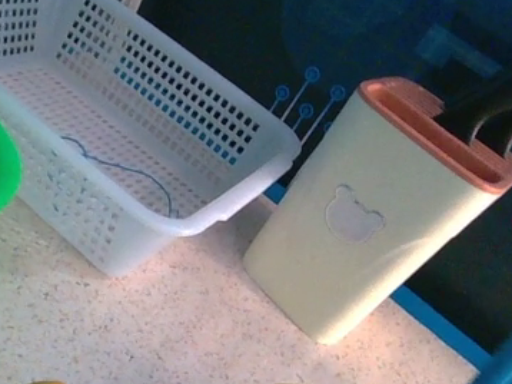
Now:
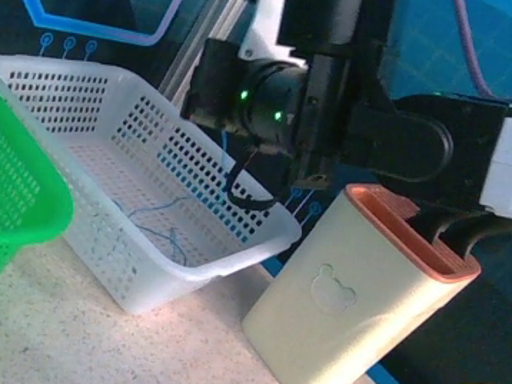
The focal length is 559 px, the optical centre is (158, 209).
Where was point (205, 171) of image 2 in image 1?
[175, 84]
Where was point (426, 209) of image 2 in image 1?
[461, 103]
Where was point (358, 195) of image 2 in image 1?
[375, 94]
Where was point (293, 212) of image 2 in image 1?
[282, 118]
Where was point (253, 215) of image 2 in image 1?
[240, 131]
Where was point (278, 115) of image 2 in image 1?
moved
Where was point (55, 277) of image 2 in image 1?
[12, 247]
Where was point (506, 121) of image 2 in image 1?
moved
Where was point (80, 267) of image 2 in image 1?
[43, 227]
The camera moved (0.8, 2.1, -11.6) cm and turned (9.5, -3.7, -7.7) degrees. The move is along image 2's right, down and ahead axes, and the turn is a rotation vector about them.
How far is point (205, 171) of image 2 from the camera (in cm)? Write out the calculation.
Same point in image 1: (175, 84)
Lens distortion: small
Without the rotation = (175, 84) rotated by (-9.5, 3.7, 7.7) degrees = (221, 184)
Shift in x = 221 - 205 = 16 px
Pixels from centre = 221 - 158 = 63 px
Depth = (focal length * move right - pixels from centre * move ahead) / shift = (559 * 0.8 - 63 * (-11.6)) / 16 = (447.2 - (-730.8)) / 16 = 1178 / 16 = 73.6 cm
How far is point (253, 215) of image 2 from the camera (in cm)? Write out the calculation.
Same point in image 1: (240, 131)
Lens distortion: small
Without the rotation = (240, 131) rotated by (-9.5, 3.7, 7.7) degrees = (280, 238)
Shift in x = 280 - 253 = 27 px
Pixels from centre = 280 - 158 = 122 px
Depth = (focal length * move right - pixels from centre * move ahead) / shift = (559 * 0.8 - 122 * (-11.6)) / 27 = (447.2 - (-1415.2)) / 27 = 1862.4 / 27 = 69.0 cm
